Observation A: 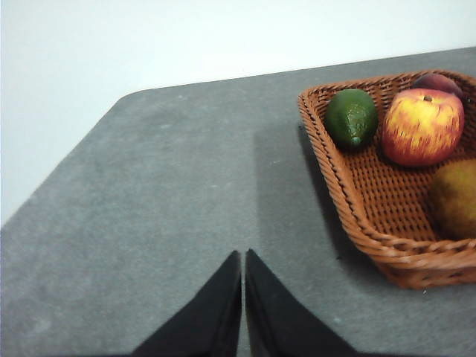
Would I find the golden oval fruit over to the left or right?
Right

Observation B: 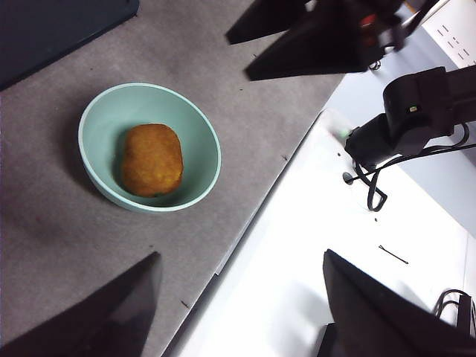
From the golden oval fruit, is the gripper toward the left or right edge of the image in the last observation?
Right

